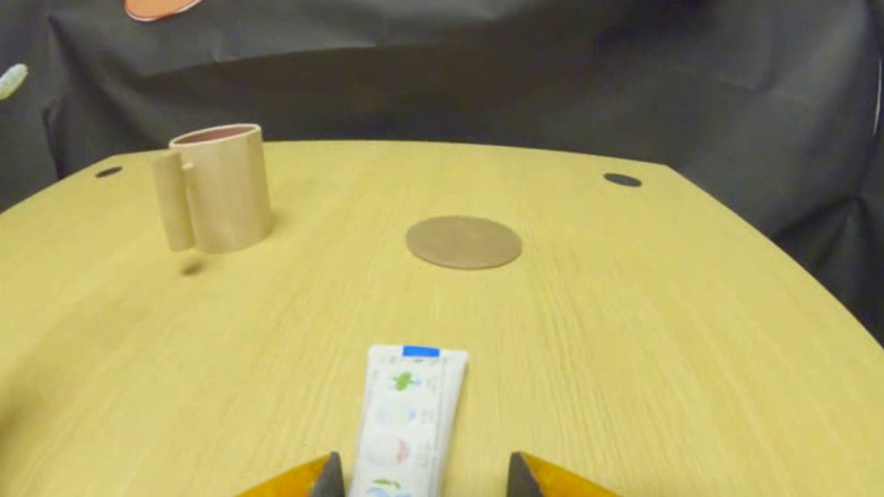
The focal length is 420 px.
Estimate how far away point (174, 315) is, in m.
0.235
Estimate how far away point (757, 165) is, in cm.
53.4
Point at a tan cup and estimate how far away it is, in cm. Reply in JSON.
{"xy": [210, 170], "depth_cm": 26.7}
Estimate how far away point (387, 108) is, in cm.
67.8
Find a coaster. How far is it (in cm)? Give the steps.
Location: (460, 241)
Endpoints: (406, 238), (521, 246)
Apparent size = sqrt((521 - 406)^2 + (246 - 238)^2) = 115 px
True size ≈ 9.1 cm
Depth = focal length * true size / apparent size = 420 * 9.1 / 115 = 33.2 cm
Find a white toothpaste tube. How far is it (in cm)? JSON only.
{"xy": [413, 382], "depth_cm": 18.0}
